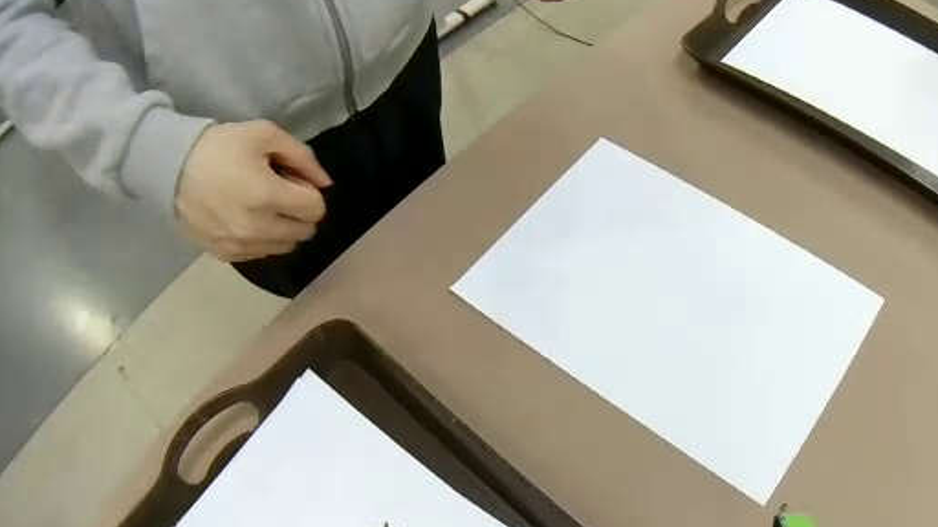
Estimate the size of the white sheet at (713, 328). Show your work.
True span: about 29.3 cm
Edge pixels: (532, 208), (825, 403)
Span in the image = sqrt((825 - 532)^2 + (403 - 208)^2) = 352 px
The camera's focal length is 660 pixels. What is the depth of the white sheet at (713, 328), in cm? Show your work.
Depth = focal length * true span / span in the image = 660 * 29.3 / 352 = 54.9 cm
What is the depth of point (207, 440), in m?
0.466
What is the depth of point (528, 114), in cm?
62.3
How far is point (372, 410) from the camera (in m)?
0.480
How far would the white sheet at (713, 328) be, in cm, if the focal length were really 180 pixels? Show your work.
Depth = focal length * true span / span in the image = 180 * 29.3 / 352 = 15.0 cm
